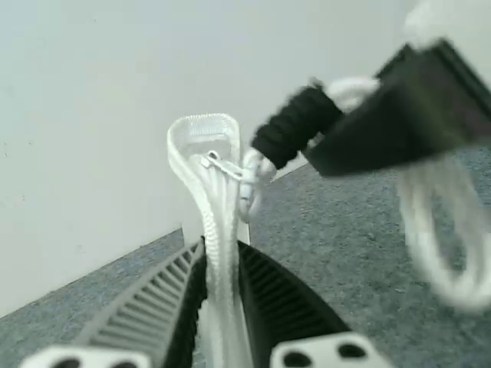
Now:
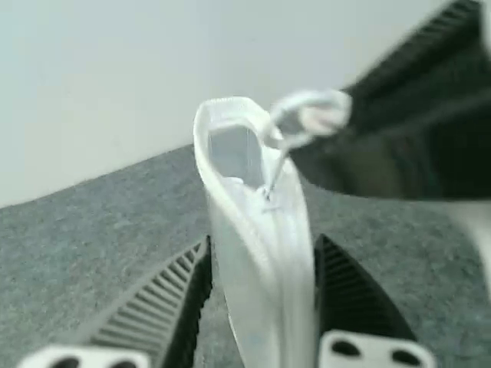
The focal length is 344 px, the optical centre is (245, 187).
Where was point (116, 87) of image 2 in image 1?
[83, 183]
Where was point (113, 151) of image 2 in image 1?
[85, 252]
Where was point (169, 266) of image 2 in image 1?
on the gripper
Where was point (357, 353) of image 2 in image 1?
on the gripper
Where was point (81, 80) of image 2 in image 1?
[45, 182]
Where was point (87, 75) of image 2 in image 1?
[50, 176]
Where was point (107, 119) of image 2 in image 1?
[75, 219]
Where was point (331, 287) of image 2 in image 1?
on the gripper
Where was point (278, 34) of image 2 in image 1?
[245, 112]
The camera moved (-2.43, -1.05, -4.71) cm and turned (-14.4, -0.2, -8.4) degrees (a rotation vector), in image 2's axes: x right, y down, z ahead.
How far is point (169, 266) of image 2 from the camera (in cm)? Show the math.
Same point in image 1: it moves with the camera, so can't triangulate
Depth by eye ≈ 10.9 cm
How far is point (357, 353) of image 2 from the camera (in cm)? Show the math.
Same point in image 1: it moves with the camera, so can't triangulate
Depth by eye ≈ 7.1 cm
